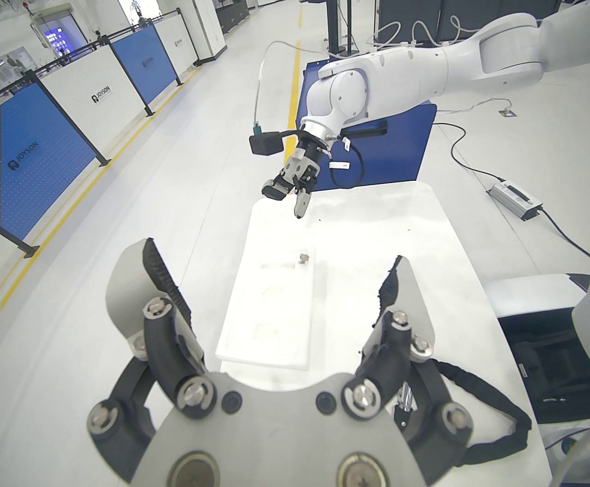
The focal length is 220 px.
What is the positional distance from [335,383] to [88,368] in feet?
5.66

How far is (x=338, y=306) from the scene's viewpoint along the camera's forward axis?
0.53 metres

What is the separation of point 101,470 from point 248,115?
10.929 ft

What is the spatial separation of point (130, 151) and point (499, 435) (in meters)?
3.92

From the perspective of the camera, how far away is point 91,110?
2.72 meters

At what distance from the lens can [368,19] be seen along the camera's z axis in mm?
4012

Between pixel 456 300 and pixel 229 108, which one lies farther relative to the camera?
pixel 229 108

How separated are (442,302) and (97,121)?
13.576 feet

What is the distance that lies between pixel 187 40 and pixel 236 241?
5.69 meters

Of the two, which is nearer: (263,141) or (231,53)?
(263,141)

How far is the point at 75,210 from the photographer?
231.3 centimetres

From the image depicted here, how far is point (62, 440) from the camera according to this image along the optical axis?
3.173 ft

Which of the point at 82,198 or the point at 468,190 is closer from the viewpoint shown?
the point at 468,190

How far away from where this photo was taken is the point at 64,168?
8.118 ft

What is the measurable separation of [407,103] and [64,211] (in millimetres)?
3332

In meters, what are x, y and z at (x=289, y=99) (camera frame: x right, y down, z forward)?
(0.092, -1.921, 2.812)

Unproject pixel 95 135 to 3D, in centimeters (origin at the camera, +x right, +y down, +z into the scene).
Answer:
(-252.1, -150.6, 280.4)

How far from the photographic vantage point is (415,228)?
2.005ft

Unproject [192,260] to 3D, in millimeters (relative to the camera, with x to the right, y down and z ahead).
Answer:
(-627, 90, 1528)

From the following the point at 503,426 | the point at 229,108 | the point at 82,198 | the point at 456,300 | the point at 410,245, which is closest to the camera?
the point at 503,426

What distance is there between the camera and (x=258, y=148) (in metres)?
0.37

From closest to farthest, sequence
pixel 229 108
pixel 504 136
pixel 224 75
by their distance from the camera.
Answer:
1. pixel 504 136
2. pixel 229 108
3. pixel 224 75

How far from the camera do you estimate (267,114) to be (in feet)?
8.78
